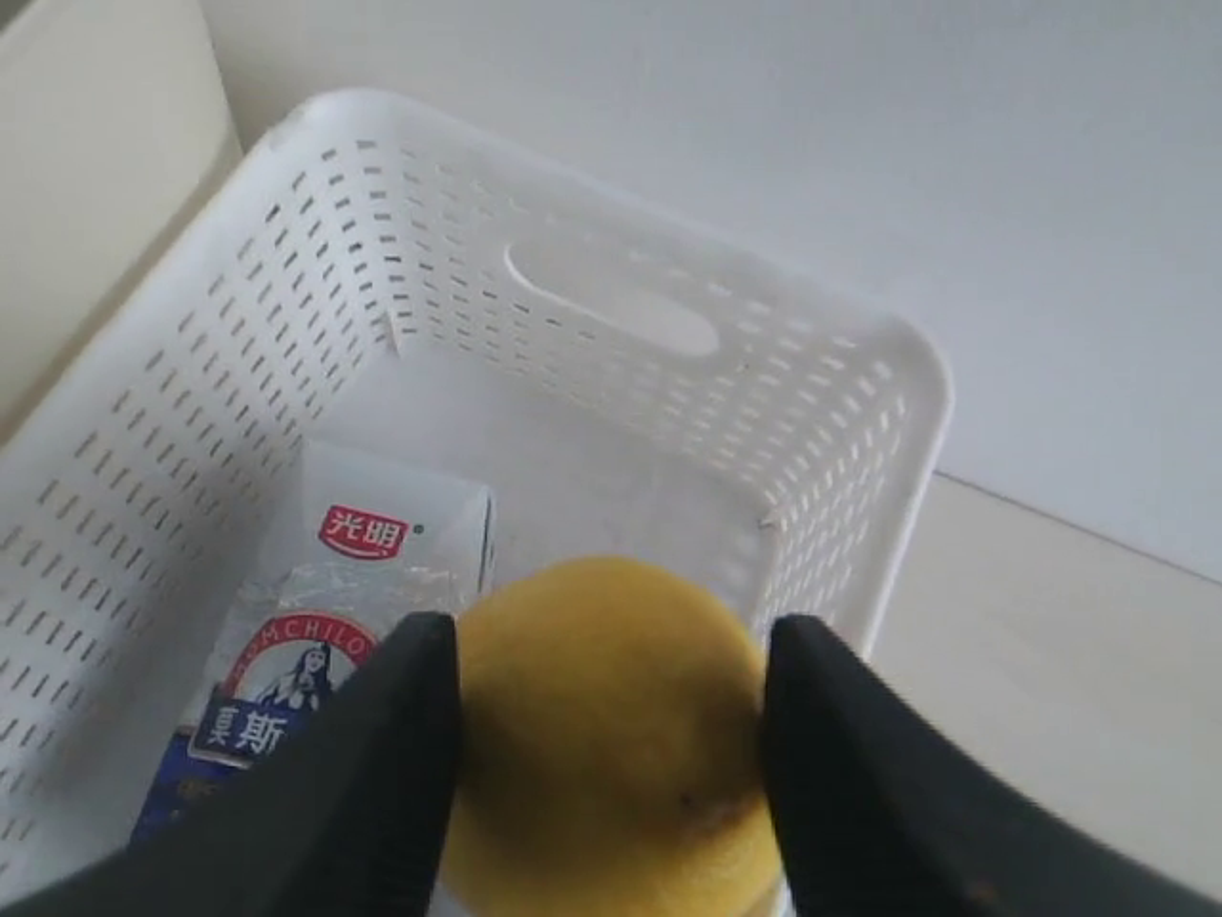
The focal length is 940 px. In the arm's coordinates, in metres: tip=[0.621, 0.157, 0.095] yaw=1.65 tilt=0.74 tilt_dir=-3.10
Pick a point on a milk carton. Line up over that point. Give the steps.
Milk carton: at (316, 652)
Spot straight below the gripper: (586, 737)
Gap right in the picture: about -0.054 m
Gap up in the picture: about 0.013 m
Picture right, in the arm's axes = (cos(yaw), sin(yaw)) = (cos(1.65), sin(1.65)) = (-0.079, 0.997)
Picture up, in the arm's axes = (-sin(yaw), cos(yaw)) = (-0.997, -0.079)
Move = gap right * picture right + gap up * picture up = -0.054 * (-0.079, 0.997) + 0.013 * (-0.997, -0.079) = (-0.009, -0.055) m
New position = tip + move = (0.621, 0.157) + (-0.009, -0.055) = (0.612, 0.102) m
Length of the move = sqrt((-0.009)^2 + (-0.055)^2) = 0.056 m
Lined up before moving (within 0.02 m)? 0.056 >= 0.02, so no
